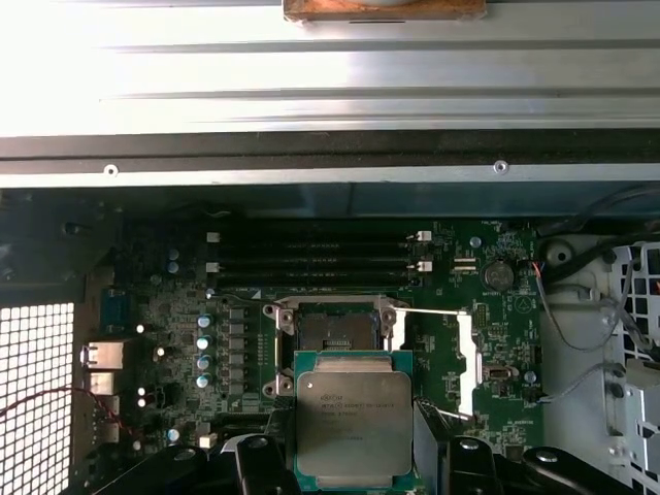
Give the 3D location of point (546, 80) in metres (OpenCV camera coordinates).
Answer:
(0.169, -0.134, 0.316)

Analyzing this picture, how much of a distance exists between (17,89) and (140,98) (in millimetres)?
100

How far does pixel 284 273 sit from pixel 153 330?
0.101 m

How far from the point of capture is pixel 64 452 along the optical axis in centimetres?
24.5

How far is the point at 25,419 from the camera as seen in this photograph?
217 millimetres

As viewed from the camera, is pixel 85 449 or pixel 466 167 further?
pixel 85 449

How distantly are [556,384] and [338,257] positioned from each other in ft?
0.611

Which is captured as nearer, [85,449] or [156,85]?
[85,449]

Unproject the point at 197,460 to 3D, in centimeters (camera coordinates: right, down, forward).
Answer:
(-3.2, 5.0, 9.7)

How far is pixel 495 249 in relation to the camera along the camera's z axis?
0.290 m

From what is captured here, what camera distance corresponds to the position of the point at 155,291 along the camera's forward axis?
290 mm

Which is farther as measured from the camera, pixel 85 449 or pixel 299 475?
pixel 85 449

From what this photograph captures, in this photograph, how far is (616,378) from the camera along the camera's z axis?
0.296 metres

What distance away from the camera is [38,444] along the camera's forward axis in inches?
8.94

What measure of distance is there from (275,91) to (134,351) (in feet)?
0.713

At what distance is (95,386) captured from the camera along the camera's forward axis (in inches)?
10.20

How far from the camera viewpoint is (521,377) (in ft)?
0.927

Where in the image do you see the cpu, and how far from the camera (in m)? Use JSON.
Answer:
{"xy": [354, 418], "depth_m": 0.148}
